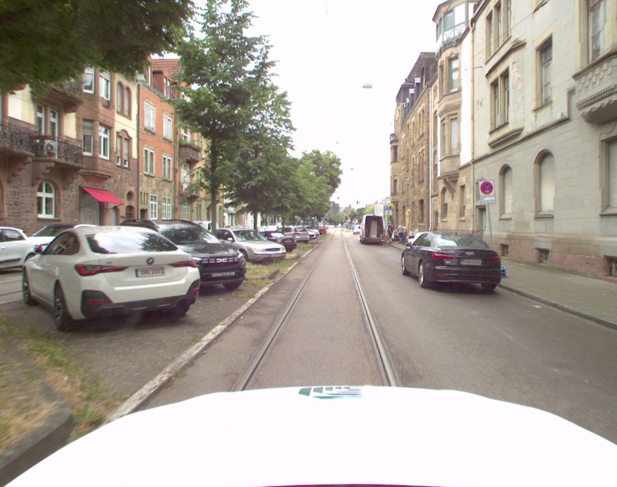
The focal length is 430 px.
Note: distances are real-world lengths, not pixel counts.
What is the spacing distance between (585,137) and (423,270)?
6108 mm

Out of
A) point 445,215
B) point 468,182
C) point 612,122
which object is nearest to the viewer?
point 612,122

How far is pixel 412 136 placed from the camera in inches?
1516

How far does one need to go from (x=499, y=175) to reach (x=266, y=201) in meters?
10.4

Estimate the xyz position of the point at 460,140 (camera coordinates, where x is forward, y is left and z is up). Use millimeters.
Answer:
(23755, -8647, 5791)

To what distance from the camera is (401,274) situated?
13889 millimetres

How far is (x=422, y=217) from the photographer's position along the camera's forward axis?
116 feet

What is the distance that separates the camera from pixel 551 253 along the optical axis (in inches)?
533

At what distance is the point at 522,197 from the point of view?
1575cm

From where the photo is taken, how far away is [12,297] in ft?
31.1

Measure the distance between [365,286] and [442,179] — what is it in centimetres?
1729

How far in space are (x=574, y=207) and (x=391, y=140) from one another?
3855 centimetres

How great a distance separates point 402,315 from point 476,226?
15.7 metres

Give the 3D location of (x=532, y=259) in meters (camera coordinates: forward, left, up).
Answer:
(14.95, -7.97, -0.57)

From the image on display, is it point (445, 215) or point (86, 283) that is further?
point (445, 215)

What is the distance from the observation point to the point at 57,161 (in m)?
21.8

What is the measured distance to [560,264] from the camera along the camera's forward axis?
13.0 metres

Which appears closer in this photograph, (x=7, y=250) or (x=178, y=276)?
(x=178, y=276)

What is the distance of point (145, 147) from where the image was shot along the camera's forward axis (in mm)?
33744

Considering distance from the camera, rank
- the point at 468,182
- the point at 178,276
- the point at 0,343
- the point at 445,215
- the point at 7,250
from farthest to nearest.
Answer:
the point at 445,215 > the point at 468,182 > the point at 7,250 > the point at 178,276 > the point at 0,343

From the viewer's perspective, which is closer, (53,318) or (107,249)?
(107,249)

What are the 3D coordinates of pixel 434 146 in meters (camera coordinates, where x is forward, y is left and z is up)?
(30.45, -9.18, 6.97)

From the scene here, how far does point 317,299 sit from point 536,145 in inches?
414
